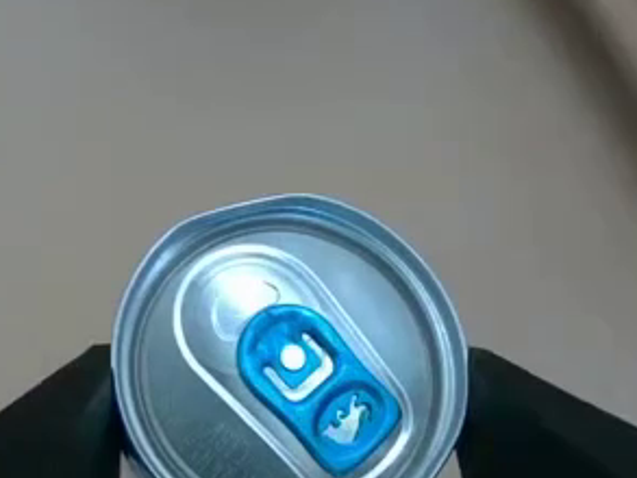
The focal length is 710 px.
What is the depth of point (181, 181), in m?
0.355
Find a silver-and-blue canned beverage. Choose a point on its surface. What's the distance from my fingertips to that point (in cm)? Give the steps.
Where the fingertips would meet: pixel (293, 377), depth ~ 10.9 cm
Silver-and-blue canned beverage: pixel (290, 342), depth ~ 9.4 cm
Forward = object depth - fingertip depth = 9.4 - 10.9 = -1.5 cm
Right of the fingertips ~ -0.2 cm
Down from the fingertips ~ -0.7 cm
Total distance = sqrt(forward**2 + right**2 + down**2) = sqrt((-1.5)**2 + (-0.2)**2 + (-0.7)**2) = 1.7 cm
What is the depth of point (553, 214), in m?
0.352
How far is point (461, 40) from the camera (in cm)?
42.3
